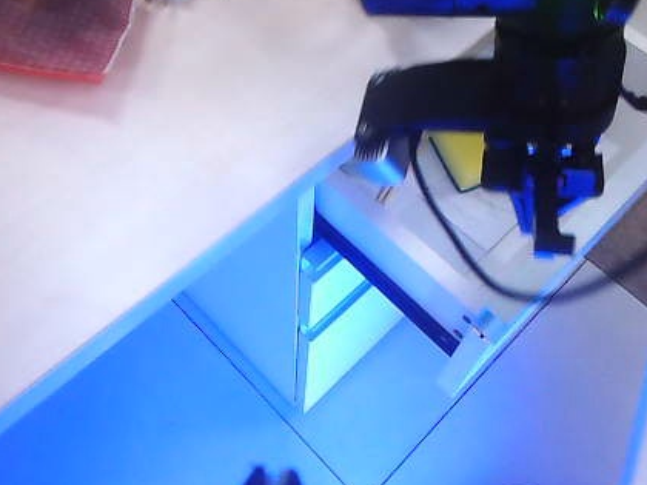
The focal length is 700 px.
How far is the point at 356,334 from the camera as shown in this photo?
3.411ft

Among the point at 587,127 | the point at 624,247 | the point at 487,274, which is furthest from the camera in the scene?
the point at 624,247

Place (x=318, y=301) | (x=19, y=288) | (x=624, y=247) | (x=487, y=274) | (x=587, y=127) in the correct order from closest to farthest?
(x=587, y=127), (x=19, y=288), (x=487, y=274), (x=318, y=301), (x=624, y=247)

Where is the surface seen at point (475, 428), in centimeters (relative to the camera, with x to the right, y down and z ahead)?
(25.9, 31.7, 120.8)

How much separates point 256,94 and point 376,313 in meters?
0.585

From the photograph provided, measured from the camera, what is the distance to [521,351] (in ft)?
4.188

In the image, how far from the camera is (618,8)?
0.929 feet

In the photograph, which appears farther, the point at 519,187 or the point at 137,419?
the point at 137,419

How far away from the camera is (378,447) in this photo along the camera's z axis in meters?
1.185

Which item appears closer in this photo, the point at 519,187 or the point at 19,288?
the point at 519,187

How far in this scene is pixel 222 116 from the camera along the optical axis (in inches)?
19.34

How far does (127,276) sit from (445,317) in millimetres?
261

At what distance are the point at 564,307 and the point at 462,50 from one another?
90.6 centimetres

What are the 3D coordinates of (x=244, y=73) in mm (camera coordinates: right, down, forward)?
(-59, -125, 511)

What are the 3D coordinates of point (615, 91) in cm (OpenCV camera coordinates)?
(13.9, -7.2, 32.6)

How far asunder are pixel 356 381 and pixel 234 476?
0.829 feet

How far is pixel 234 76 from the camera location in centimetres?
50.8

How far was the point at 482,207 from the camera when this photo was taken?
2.135 feet

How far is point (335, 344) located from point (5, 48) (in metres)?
0.610

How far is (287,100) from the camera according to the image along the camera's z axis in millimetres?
500

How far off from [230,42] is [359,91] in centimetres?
10.6

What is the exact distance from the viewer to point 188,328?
1.257 metres

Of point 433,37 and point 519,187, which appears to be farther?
point 433,37
